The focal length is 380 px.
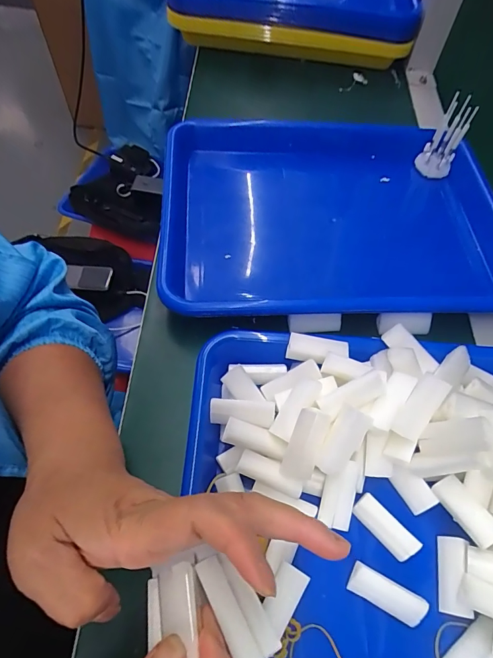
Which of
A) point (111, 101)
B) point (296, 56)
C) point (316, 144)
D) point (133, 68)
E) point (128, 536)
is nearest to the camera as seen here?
point (128, 536)

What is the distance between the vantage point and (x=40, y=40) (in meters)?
1.933

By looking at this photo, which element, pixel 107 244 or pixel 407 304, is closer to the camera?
pixel 407 304

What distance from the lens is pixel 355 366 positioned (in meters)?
0.279

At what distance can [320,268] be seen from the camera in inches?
16.72

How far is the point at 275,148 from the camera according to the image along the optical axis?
1.483ft

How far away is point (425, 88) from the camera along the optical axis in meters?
0.571

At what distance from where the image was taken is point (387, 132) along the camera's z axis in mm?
437

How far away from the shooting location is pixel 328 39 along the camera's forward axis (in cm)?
54.1

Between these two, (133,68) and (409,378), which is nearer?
(409,378)

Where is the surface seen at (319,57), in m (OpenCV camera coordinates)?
(0.103, -0.370, 0.573)

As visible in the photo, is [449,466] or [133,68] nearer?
[449,466]

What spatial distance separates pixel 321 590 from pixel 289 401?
0.403ft

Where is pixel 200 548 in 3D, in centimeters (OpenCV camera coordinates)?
(-2.1, 10.2, 16.8)

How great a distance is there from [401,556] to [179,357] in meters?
0.227

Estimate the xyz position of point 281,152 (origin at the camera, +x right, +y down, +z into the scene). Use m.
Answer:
(0.040, -0.192, 0.452)

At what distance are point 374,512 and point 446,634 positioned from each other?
0.083 m

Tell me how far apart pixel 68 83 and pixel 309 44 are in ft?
3.759

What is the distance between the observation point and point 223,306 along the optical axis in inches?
12.25

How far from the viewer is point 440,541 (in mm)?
242

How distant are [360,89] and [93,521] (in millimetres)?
642

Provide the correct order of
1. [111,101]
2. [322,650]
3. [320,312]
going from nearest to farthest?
[322,650]
[320,312]
[111,101]

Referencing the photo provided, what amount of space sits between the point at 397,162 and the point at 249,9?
0.290 metres
